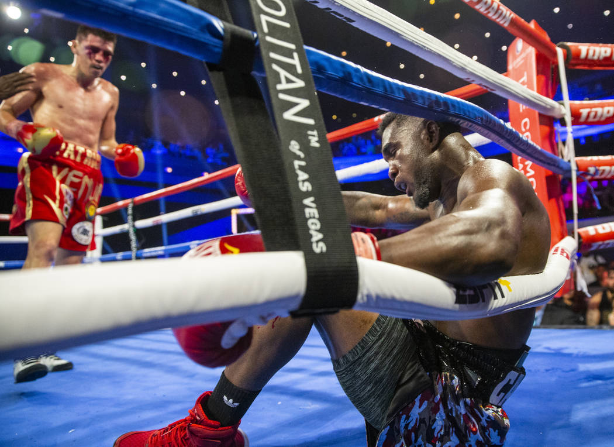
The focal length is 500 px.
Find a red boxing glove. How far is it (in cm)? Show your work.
Pixel: (213, 333)
Edges: (206, 365), (233, 234)
Size in the image = √((233 − 206)² + (365 − 234)²) = 134 px
Physical size ≈ 21.5 cm
Distance = focal length × physical size ÷ size in the image = 500 × 21.5 ÷ 134 = 80.2 cm
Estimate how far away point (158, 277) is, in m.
0.616
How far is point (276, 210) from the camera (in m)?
0.753
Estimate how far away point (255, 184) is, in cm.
76.1
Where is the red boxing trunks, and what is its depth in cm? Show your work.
Pixel: (59, 193)
Edges: (59, 246), (64, 141)
Size in the image = √((64 − 59)² + (246 − 141)²) = 105 px
Physical size ≈ 51.4 cm
Distance = focal length × physical size ÷ size in the image = 500 × 51.4 ÷ 105 = 244.8 cm
